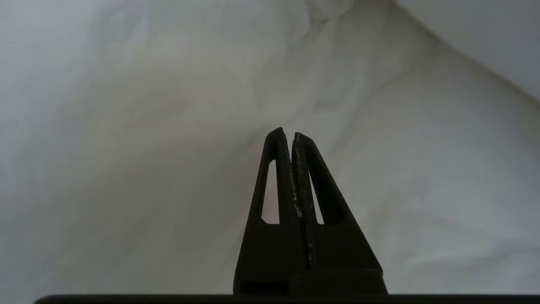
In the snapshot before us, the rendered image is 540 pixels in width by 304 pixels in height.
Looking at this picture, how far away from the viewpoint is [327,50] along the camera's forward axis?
0.193 metres

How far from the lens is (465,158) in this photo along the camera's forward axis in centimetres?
18.1

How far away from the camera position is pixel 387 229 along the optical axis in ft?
0.563

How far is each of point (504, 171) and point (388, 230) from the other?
3.47 inches

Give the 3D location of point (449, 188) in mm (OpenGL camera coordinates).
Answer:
(119, -24, -177)

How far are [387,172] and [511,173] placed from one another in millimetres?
81

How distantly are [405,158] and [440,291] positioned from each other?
0.083m

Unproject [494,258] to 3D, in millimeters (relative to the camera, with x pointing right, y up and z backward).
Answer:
(139, -65, -165)

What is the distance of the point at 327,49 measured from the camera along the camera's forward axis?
0.193m

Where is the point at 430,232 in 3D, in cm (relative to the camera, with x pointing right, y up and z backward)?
(10.3, -5.1, -17.2)

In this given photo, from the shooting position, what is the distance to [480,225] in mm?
171

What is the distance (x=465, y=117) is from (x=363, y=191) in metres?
0.086

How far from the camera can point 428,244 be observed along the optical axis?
0.558 ft

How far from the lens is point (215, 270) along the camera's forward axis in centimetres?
16.4

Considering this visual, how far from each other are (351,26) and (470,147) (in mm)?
119

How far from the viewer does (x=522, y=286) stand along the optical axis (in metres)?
0.157

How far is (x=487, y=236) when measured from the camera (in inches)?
6.63

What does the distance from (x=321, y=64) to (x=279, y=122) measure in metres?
0.053
